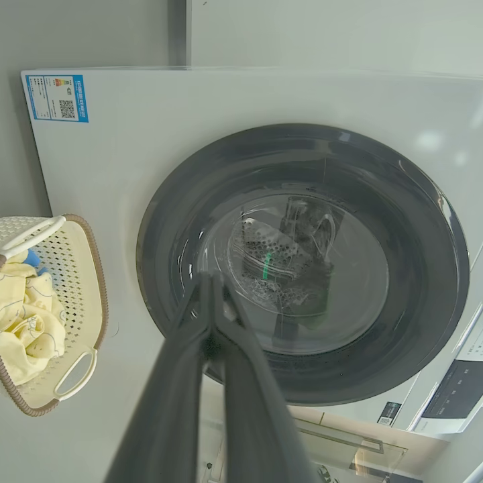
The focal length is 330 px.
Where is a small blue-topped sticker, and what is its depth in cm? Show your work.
Position in the image: (56, 91)
Edge pixels: (57, 75), (57, 120)
Size in the image = 120 - 75 = 45 px
Real size ~ 6.1 cm
Depth = focal length * real size / size in the image = 330 * 6.1 / 45 = 44.7 cm
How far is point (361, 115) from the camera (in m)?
0.394
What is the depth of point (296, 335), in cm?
57.4
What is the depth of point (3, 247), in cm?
37.7
